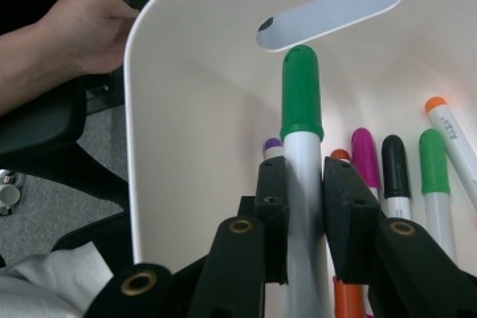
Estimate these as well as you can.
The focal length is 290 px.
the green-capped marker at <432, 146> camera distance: 19.2 centimetres.
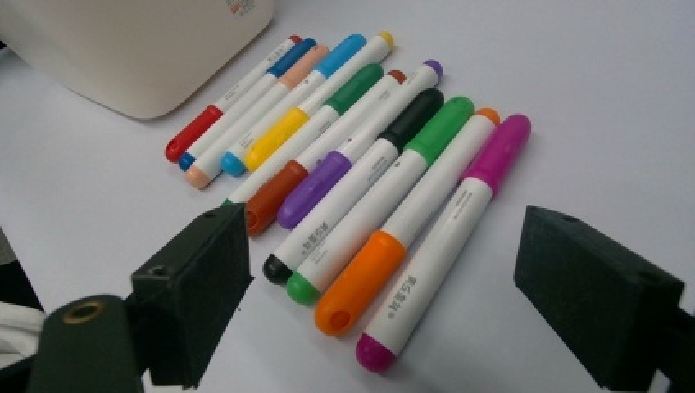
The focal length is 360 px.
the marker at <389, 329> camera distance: 13.2 centimetres.
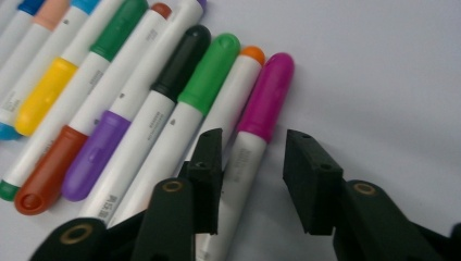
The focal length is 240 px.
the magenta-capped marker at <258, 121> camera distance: 11.1 centimetres.
